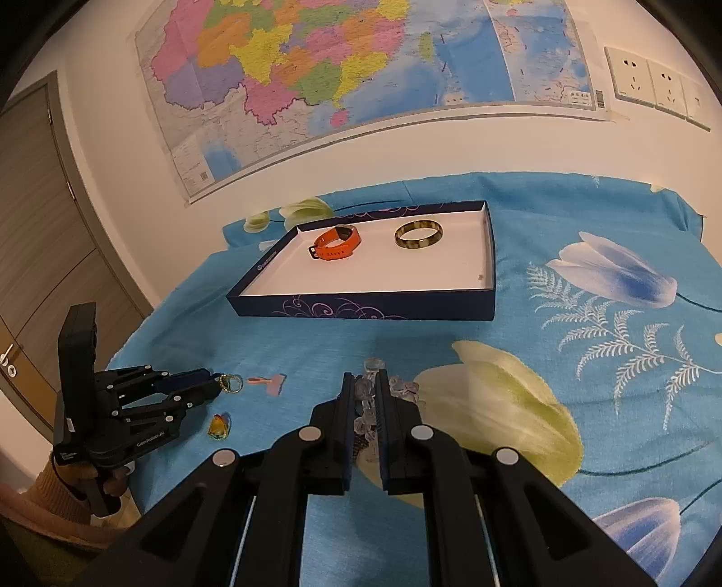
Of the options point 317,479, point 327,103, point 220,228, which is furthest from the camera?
point 220,228

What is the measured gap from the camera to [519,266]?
0.794ft

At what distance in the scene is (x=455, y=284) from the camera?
251mm

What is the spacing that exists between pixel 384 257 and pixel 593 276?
238 millimetres

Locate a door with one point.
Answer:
[32,226]

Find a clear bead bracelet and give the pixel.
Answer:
(368, 404)

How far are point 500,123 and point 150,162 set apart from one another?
89.2 cm

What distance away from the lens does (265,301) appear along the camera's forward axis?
0.942 feet

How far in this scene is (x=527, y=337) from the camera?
0.181 metres

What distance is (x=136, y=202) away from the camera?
70.4 cm

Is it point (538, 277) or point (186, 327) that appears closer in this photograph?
point (538, 277)

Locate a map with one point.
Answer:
(361,68)

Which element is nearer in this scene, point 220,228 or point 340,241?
point 340,241

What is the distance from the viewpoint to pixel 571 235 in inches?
9.82

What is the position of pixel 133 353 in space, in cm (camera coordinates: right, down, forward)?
(-39.5, 7.1, 35.2)

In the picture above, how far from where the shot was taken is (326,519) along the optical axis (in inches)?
5.03

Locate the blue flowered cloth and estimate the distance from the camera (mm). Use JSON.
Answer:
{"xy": [587, 361], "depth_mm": 144}

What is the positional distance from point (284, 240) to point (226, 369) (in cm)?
23.0

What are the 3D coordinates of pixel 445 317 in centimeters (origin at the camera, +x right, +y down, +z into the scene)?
(6.7, 0.4, 21.8)

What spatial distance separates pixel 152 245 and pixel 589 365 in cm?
125.3

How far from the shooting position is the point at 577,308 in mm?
180
